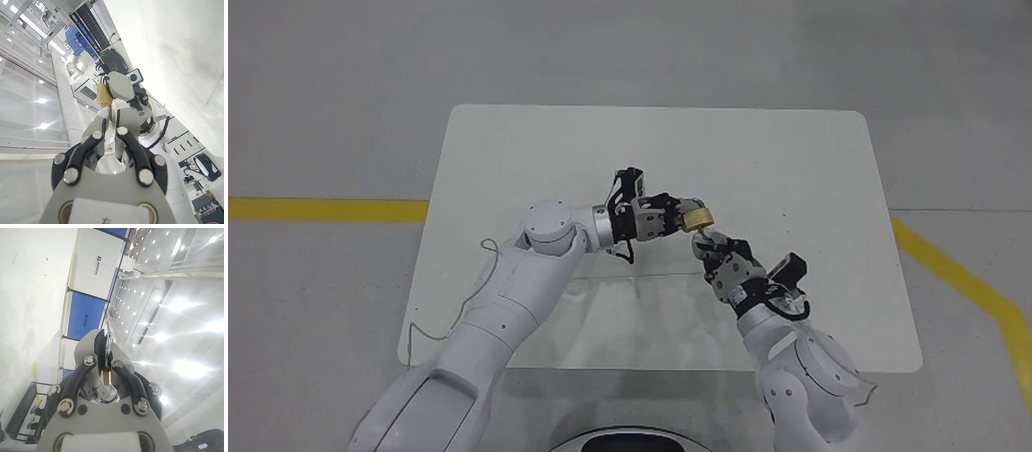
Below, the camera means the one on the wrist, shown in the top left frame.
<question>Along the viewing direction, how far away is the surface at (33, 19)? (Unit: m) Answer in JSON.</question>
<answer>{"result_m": 2.685}</answer>
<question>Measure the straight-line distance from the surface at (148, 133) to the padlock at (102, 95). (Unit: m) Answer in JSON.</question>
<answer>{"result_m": 0.169}</answer>
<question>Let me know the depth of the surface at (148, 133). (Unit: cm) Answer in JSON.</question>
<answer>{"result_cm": 25.2}</answer>
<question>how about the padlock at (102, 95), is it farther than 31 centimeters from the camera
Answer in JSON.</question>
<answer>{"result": false}</answer>
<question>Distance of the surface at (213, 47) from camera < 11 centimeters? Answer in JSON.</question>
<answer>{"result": false}</answer>
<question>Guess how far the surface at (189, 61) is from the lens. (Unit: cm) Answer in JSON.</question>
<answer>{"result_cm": 21.9}</answer>
